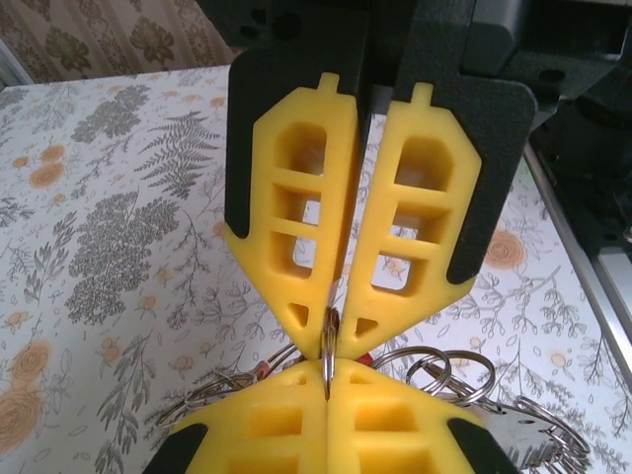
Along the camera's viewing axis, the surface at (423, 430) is 0.06 meters out.
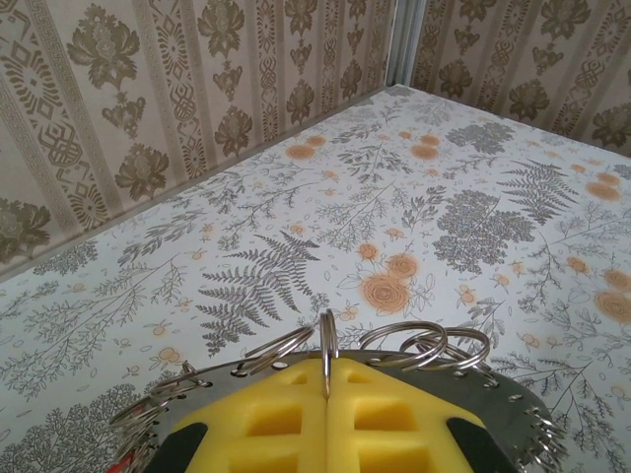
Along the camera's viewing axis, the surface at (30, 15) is 0.31 meters out.
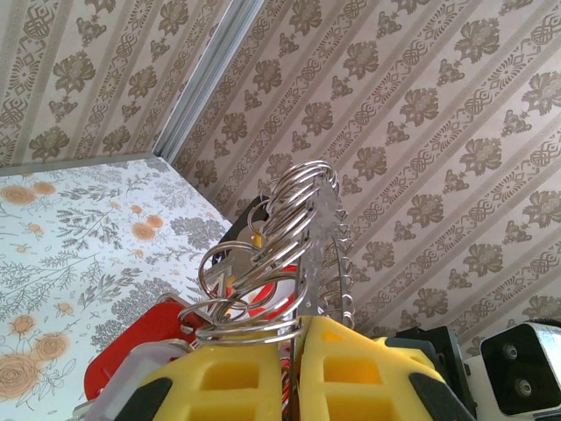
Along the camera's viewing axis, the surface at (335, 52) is 0.66 meters out.
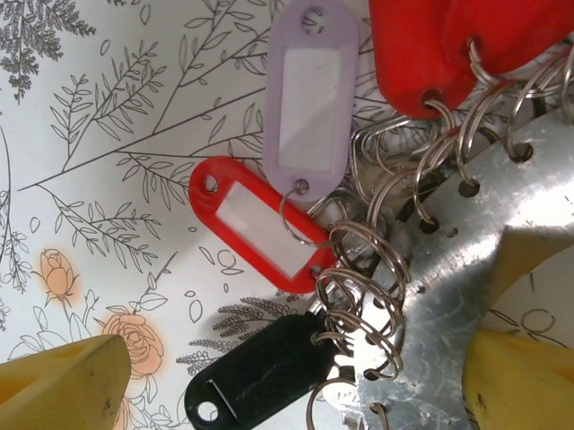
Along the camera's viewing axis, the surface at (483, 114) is 0.07 meters out.
